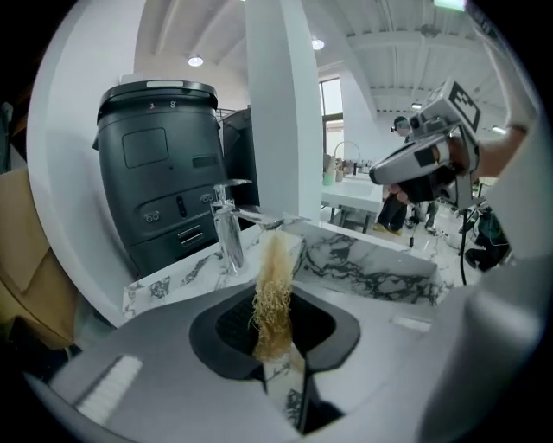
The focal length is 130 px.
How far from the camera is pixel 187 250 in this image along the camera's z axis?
1.641ft

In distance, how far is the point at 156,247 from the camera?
403 mm

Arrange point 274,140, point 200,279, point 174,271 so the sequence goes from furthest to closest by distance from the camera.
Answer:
point 274,140 > point 200,279 > point 174,271

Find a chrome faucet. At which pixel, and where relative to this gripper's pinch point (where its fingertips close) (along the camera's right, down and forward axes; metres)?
[227,227], offset (-0.082, -0.039, 0.097)

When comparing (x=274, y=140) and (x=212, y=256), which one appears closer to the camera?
(x=212, y=256)

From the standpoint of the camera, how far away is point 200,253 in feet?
0.816

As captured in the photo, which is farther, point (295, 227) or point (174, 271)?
point (295, 227)

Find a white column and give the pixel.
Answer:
[281,104]

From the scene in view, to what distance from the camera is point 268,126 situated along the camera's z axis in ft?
1.498

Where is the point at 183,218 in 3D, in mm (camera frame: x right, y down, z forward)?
(-362, -3, 470)

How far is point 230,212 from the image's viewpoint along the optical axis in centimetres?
20.2

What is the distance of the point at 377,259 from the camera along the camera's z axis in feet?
0.772

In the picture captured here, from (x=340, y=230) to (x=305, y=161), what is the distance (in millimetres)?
290

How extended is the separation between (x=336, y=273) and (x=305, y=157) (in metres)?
0.402

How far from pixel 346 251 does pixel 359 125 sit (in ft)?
17.930

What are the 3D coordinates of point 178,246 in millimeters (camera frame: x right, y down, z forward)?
(-393, 113, 469)

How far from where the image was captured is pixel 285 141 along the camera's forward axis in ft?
1.404

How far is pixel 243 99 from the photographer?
14.109 feet

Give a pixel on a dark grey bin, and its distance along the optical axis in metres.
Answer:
[159,172], 0.364 metres

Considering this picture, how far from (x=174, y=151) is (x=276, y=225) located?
507mm
